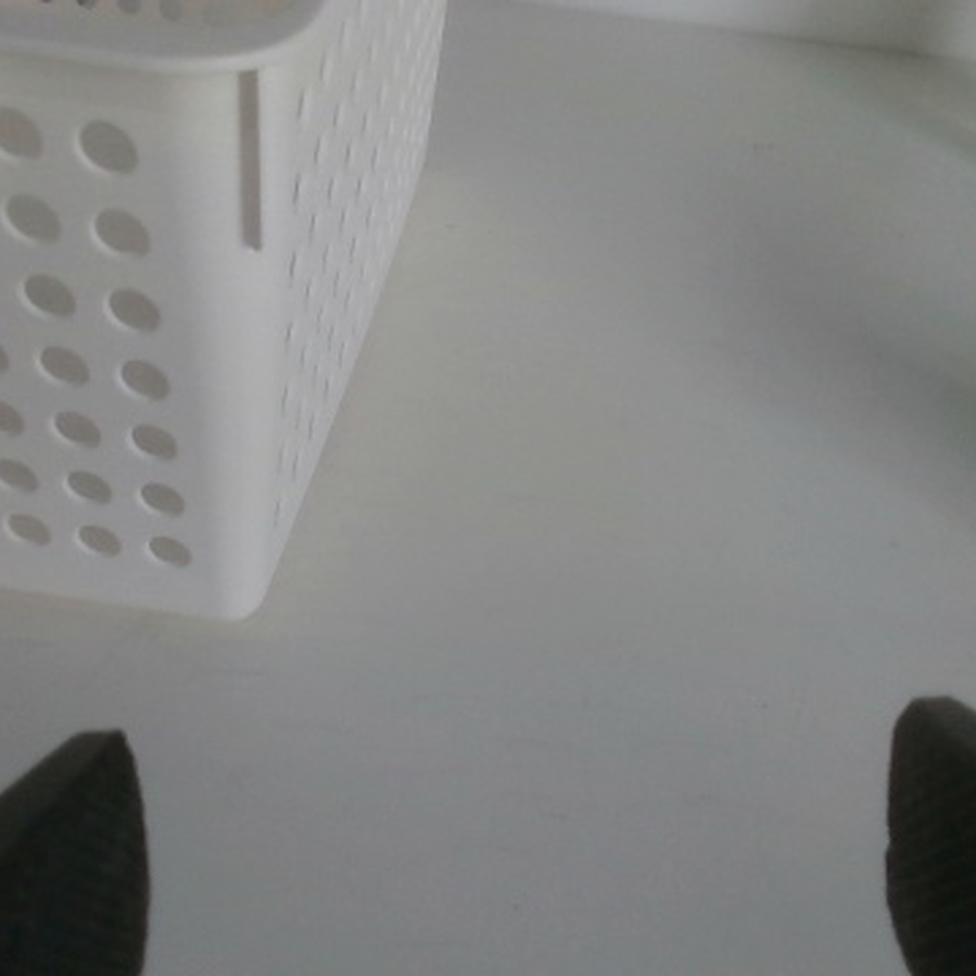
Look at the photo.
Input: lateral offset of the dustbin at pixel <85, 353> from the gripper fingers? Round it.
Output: left 8 cm
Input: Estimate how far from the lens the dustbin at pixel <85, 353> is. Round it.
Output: 23 cm
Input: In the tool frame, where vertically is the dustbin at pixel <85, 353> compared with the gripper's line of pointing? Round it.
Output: up 1 cm
